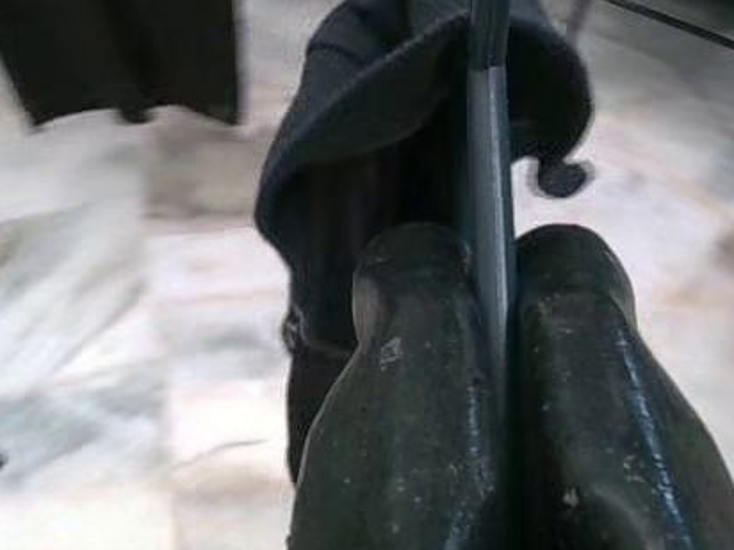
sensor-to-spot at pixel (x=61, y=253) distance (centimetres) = 110.0
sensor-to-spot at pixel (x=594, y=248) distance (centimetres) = 8.6
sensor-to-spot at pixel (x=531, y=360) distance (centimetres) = 6.9
